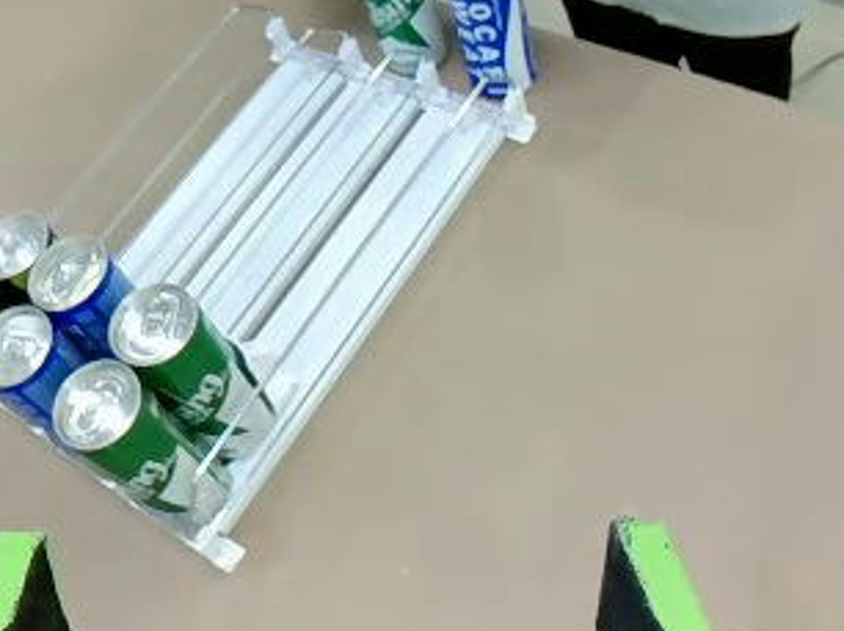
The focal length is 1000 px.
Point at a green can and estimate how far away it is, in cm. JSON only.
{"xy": [161, 332], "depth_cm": 52.2}
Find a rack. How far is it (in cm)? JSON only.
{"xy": [288, 180], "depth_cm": 74.2}
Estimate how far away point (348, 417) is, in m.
0.62
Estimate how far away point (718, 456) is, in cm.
54.4
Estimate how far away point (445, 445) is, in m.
0.59
